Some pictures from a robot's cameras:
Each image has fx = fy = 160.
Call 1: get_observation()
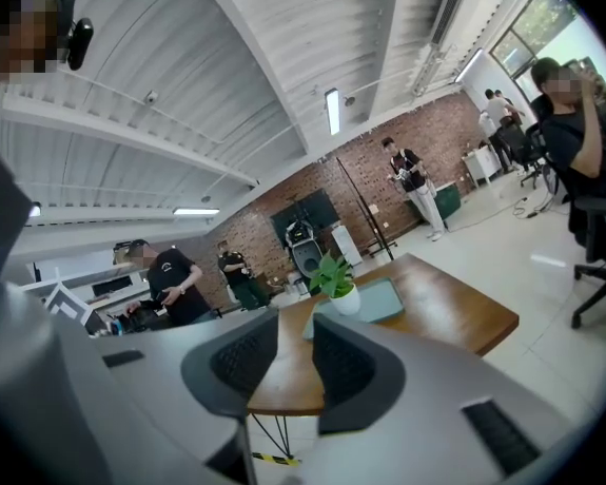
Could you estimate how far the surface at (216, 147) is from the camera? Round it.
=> ~7 ft.
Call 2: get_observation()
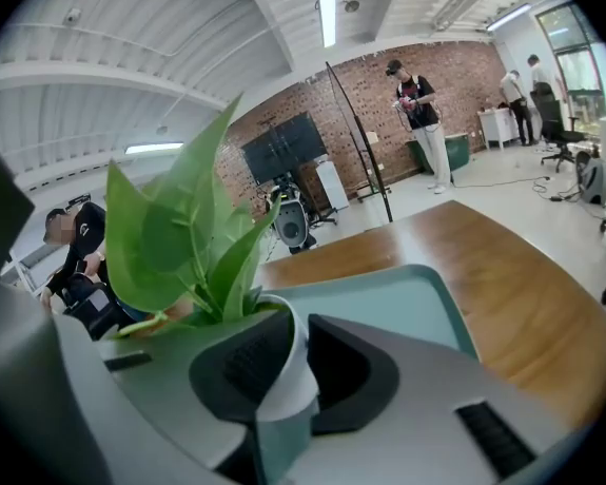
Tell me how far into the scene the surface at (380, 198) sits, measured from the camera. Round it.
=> ~8 ft.
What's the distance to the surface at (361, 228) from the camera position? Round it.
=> ~6 ft.
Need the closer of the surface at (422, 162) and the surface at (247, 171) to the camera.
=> The surface at (422, 162).
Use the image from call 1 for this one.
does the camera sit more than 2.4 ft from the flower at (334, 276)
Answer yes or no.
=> No.
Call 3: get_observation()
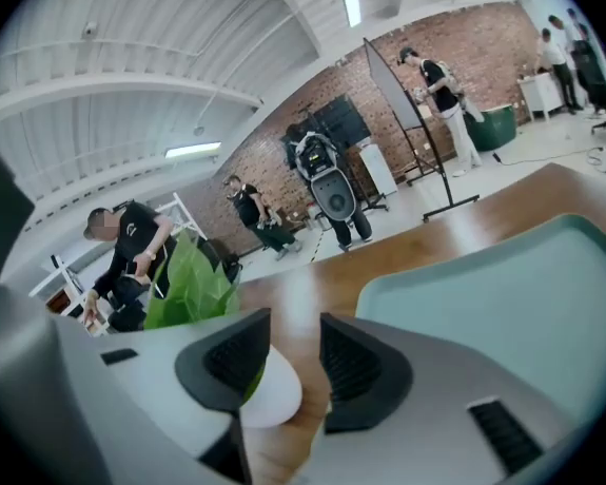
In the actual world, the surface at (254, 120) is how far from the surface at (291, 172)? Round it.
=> ~5 ft.
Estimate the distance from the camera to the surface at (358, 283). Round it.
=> ~1 ft.
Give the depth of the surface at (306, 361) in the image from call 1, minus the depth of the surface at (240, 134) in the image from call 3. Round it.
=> -8 ft.
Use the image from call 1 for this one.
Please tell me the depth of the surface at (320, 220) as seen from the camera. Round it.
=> ~9 ft.
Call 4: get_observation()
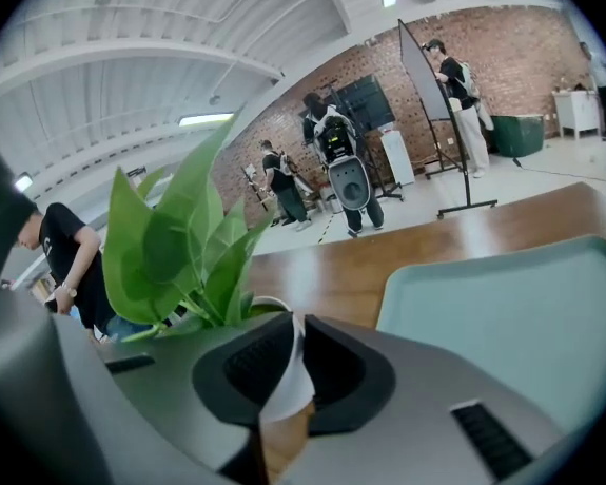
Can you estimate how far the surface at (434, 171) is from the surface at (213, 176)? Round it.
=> ~18 ft.
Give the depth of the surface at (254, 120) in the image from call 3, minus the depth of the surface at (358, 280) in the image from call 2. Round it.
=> 8 ft.
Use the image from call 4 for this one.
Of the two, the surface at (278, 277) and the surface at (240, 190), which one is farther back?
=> The surface at (240, 190).
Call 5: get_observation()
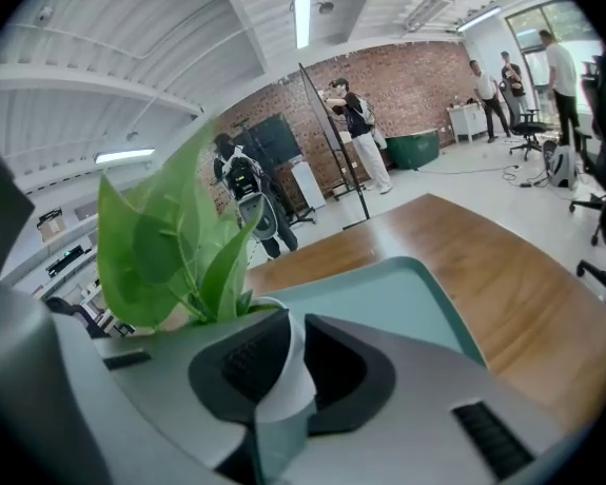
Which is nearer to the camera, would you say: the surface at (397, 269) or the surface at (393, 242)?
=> The surface at (397, 269).
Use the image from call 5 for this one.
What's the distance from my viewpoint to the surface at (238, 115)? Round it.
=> ~8 ft.
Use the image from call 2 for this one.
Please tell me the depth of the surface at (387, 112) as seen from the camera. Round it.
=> ~7 ft.
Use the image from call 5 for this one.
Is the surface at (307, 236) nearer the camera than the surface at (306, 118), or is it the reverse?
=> The surface at (307, 236).
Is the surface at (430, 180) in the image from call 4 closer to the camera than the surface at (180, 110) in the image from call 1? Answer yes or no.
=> No.
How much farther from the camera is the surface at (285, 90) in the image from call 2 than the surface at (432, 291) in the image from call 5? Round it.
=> 7 ft.
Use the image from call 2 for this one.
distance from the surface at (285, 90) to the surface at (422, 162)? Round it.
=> ~9 ft.
